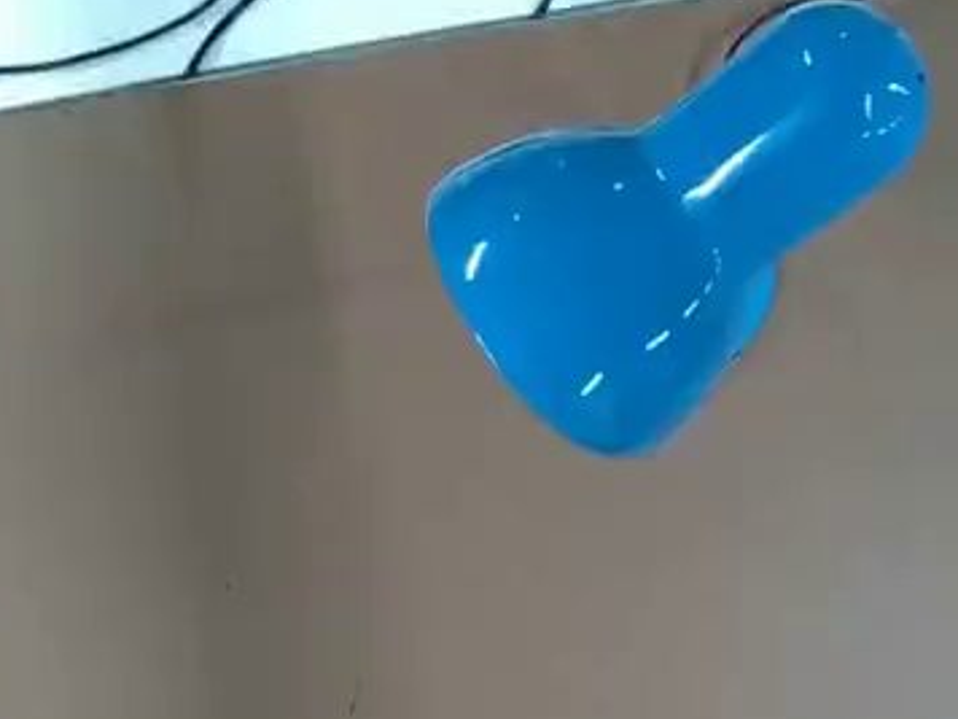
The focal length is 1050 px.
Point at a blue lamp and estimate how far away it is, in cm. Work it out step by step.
Location: (671, 259)
Opposite edges: (479, 345), (926, 121)
Size in pixels = sqrt((926 - 479)^2 + (345 - 121)^2) = 500 px
Actual size ≈ 13.2 cm
Distance = focal length * actual size / size in pixels = 1050 * 13.2 / 500 = 27.7 cm
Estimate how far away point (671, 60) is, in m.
0.62
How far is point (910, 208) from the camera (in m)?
0.61
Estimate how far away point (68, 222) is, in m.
0.62
